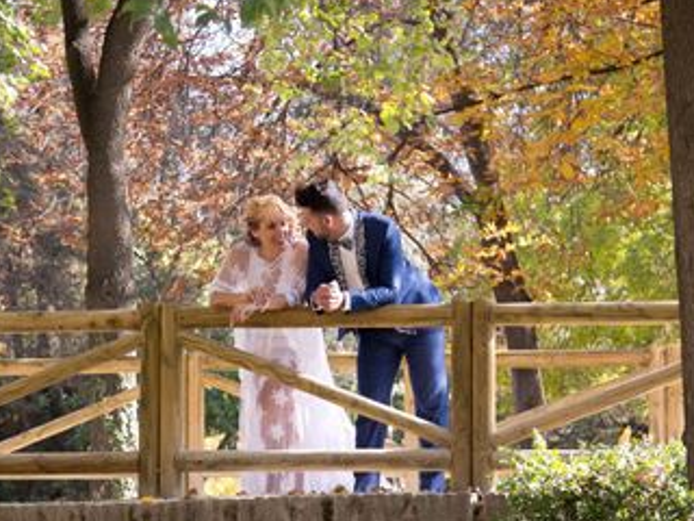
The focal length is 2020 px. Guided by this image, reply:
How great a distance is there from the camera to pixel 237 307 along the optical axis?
1269cm

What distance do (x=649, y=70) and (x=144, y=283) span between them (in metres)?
18.3

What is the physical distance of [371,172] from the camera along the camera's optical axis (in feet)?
74.2

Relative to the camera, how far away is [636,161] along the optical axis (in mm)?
19412

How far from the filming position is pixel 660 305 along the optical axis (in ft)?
39.8

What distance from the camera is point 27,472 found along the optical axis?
42.9ft

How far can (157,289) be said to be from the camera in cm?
3367

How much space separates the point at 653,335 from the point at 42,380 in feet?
49.3

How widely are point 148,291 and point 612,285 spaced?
9726 mm

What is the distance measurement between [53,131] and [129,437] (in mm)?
11794

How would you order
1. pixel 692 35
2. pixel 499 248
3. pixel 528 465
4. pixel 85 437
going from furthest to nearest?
pixel 85 437
pixel 499 248
pixel 528 465
pixel 692 35

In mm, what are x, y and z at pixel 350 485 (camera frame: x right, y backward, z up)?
(23, -14395, -1603)

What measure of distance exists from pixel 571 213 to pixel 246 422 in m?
11.8

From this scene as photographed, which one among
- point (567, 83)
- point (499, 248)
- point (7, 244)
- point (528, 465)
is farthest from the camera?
point (7, 244)

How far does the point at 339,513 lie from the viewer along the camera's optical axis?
1261cm

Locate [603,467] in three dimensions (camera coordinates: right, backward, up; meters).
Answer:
(1.34, -10.55, -1.08)

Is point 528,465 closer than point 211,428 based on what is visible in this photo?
Yes

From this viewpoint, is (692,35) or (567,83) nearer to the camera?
(692,35)

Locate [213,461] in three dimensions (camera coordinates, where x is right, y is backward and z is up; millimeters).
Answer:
(-838, -12649, -1259)

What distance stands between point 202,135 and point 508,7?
28.0 ft

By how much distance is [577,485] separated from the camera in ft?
34.2

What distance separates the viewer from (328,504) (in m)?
12.7

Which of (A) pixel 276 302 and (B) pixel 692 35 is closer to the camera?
(B) pixel 692 35
